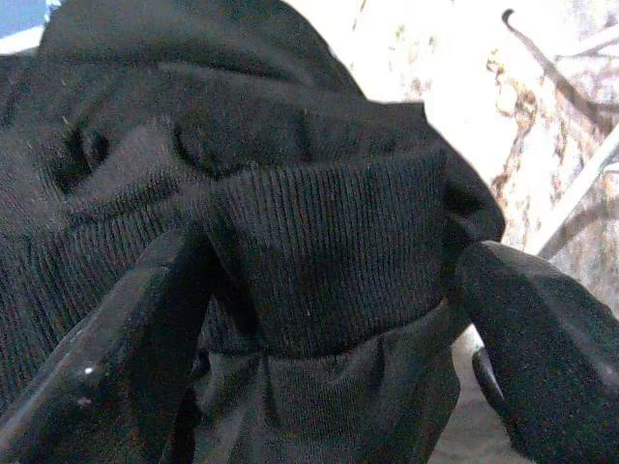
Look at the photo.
Prompt: Is the camera more than 50 mm away from the spot at (319,167)?
1) Yes
2) No
Response: 1

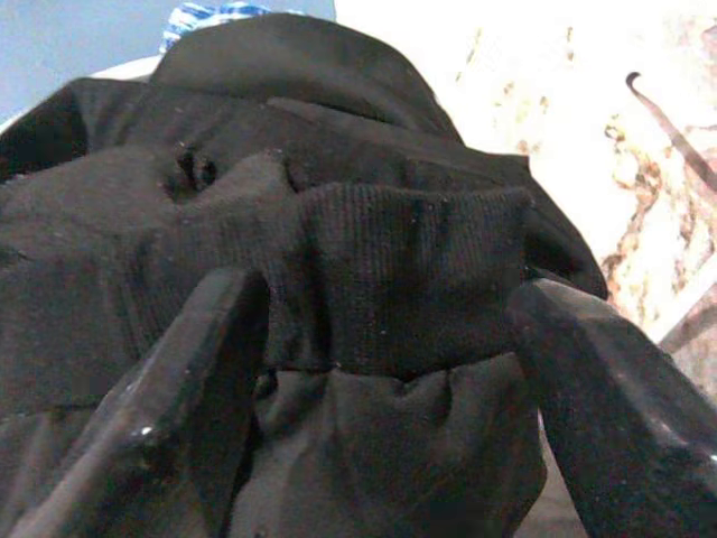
Prompt: Is the camera more than 300 mm away from the spot at (325,103)?
1) Yes
2) No
Response: 2

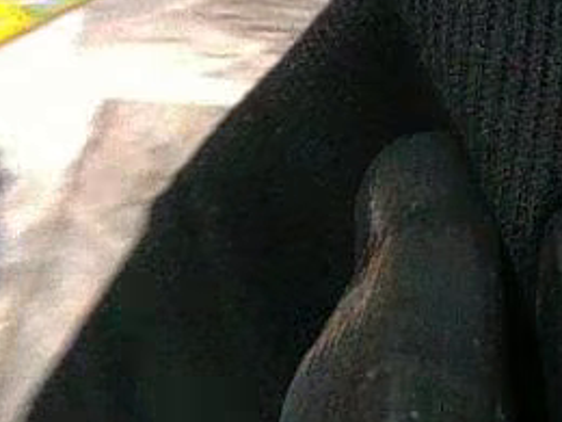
Prompt: Is the camera more than 200 mm away from the spot at (308,150)?
1) No
2) Yes
Response: 1

